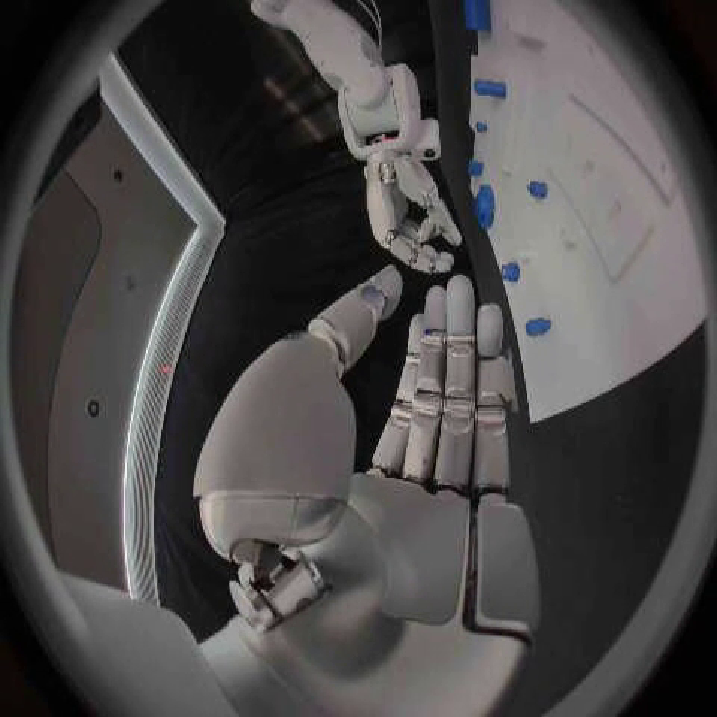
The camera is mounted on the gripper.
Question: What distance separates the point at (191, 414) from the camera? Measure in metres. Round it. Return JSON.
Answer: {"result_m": 0.94}

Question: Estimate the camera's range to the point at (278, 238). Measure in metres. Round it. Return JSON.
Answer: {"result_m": 1.14}

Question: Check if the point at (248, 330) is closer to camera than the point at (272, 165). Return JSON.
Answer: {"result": true}

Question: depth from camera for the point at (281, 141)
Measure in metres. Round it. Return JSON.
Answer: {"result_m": 1.03}

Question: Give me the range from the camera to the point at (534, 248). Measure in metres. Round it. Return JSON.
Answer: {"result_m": 0.17}

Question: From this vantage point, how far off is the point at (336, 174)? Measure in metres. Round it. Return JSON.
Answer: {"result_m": 1.18}

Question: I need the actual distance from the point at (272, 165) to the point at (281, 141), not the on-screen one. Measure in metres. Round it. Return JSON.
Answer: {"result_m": 0.17}

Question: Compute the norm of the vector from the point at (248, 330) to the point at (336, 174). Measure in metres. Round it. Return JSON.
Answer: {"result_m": 1.02}

